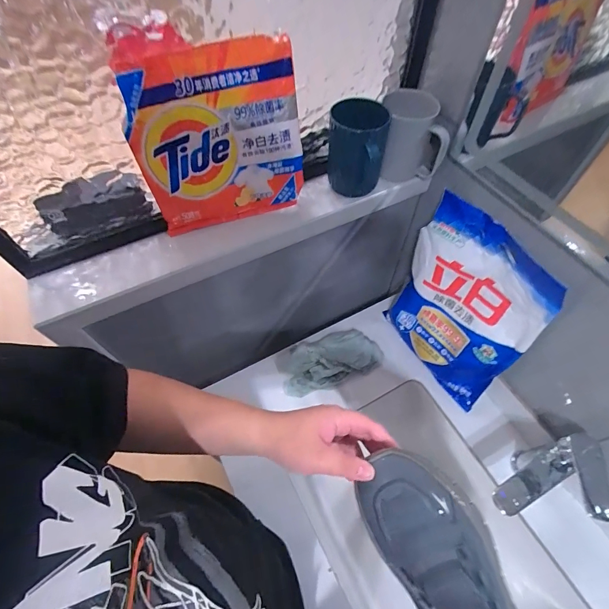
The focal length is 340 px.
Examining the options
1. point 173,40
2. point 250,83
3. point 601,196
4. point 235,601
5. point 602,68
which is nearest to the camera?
point 235,601

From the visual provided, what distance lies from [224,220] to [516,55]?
496 mm

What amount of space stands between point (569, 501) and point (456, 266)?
1.389 ft

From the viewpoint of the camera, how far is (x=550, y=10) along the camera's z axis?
0.489 meters

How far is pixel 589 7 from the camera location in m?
0.518

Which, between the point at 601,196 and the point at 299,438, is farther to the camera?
the point at 601,196

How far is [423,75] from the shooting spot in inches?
19.25

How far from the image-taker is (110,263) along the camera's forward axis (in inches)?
18.01

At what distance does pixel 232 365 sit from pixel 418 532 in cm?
51.0

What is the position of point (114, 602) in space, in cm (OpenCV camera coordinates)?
(-11.5, 18.1, 21.2)

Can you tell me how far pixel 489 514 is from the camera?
0.609 metres

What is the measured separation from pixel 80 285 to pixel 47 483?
284mm

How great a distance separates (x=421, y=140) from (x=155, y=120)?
340mm

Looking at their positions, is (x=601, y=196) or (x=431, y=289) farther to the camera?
(x=601, y=196)

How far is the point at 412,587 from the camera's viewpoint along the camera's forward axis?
30.3 cm

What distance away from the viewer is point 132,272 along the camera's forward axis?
1.490 feet

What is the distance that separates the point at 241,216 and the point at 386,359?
1.347ft

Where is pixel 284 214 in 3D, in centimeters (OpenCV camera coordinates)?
(-2.9, -13.1, 50.4)

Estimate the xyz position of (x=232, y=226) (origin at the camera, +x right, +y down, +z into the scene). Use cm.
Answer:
(-10.2, -11.0, 49.0)

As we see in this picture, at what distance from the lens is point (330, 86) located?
0.447 m

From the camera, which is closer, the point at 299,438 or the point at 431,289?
the point at 299,438

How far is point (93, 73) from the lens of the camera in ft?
1.021

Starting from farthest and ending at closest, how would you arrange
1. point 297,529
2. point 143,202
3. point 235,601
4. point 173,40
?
point 297,529 → point 143,202 → point 173,40 → point 235,601
